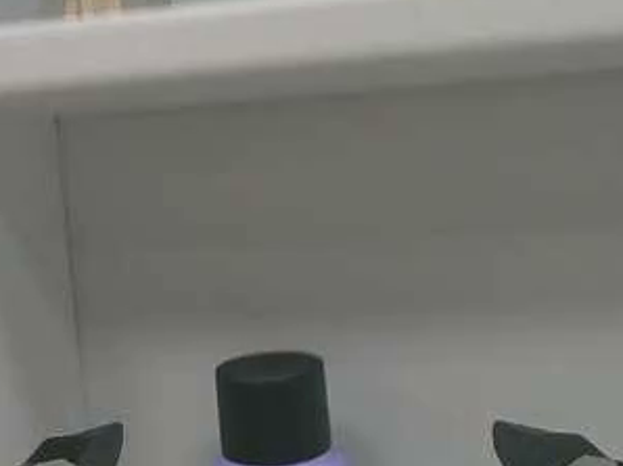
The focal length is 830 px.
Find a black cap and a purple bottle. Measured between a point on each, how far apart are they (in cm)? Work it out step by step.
Black cap: pixel (270, 391), depth ≈ 24.5 cm
Purple bottle: pixel (279, 464), depth ≈ 24.3 cm
Offset in the image plane ≈ 2.2 cm
Depth offset = 24.5 − 24.3 = 0.2 cm
Distance = √(offset in the image plane² + depth offset²) = √(2.2² + 0.2²) = 2.2 cm
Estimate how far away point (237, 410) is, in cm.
24.6
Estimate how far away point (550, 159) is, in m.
0.28
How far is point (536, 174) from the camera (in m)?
0.28
